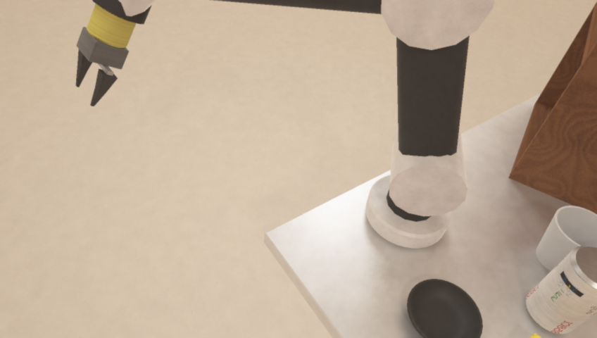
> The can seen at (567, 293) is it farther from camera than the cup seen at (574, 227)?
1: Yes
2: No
2
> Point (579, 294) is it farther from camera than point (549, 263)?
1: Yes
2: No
2
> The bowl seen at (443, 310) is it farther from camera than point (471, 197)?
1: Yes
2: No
2
